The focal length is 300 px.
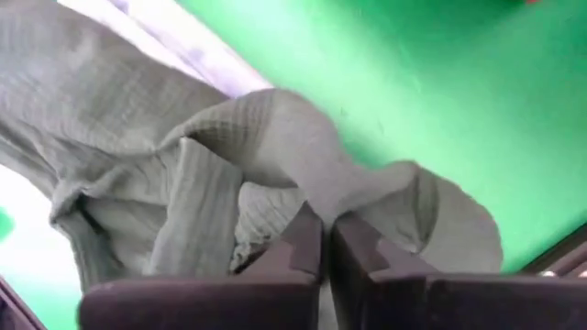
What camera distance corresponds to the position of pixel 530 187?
0.852 feet

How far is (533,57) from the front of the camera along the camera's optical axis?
0.251 m

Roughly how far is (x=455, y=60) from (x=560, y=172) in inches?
5.26

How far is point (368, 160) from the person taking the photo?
27.7 cm

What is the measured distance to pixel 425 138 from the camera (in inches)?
10.58

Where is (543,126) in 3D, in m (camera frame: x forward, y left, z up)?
(0.254, -0.216, 0.034)

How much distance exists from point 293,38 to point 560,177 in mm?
267

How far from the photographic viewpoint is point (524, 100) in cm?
25.5

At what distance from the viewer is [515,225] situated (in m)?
0.264

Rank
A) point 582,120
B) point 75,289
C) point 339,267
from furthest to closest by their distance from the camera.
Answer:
point 75,289 > point 582,120 > point 339,267

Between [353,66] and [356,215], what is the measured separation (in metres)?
0.216

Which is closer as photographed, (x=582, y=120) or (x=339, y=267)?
(x=339, y=267)

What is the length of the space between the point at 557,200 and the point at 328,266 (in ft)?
0.906

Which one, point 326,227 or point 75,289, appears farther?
point 75,289

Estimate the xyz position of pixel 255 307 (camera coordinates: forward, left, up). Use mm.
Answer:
(35, 4, -17)

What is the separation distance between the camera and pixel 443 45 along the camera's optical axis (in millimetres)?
259

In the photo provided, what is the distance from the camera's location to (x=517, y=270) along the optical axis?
26.6cm

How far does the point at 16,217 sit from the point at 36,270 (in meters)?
0.065

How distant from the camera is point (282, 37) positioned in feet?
0.908

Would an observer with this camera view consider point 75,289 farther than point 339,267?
Yes

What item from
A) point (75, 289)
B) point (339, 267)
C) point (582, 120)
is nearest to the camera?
point (339, 267)

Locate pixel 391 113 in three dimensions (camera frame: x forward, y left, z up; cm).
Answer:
(27.1, -9.0, 4.7)

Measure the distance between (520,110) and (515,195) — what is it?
0.246ft
